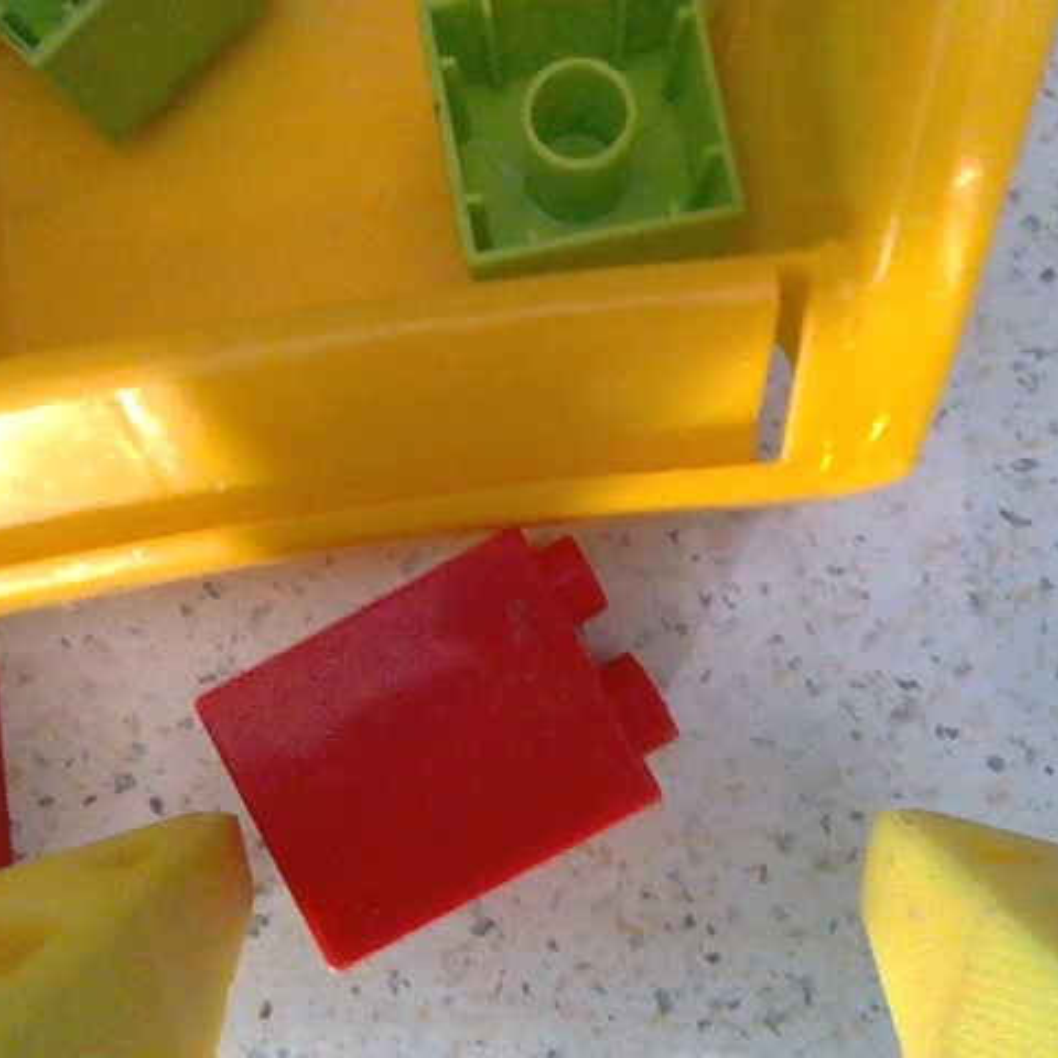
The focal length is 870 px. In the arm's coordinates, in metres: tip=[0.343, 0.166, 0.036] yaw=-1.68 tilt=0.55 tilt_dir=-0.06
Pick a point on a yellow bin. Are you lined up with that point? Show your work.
Yellow bin: pixel (386, 397)
Spot straight below the gripper: (554, 858)
Error right in the picture ≈ -0.014 m
Error up in the picture ≈ 0.047 m
Picture right, in the arm's axes = (cos(yaw), sin(yaw)) = (cos(-1.68), sin(-1.68)) = (-0.109, -0.994)
Picture up, in the arm's axes = (-sin(yaw), cos(yaw)) = (0.994, -0.109)
Move = error right · picture right + error up · picture up = -0.014 · (-0.109, -0.994) + 0.047 · (0.994, -0.109) = (0.048, 0.009) m
New position = tip + move = (0.343, 0.166) + (0.048, 0.009) = (0.391, 0.175) m
Length of the move = √(0.048² + 0.009²) = 0.049 m
Lined up (within 0.02 m)? 0.049 ≥ 0.02, so no
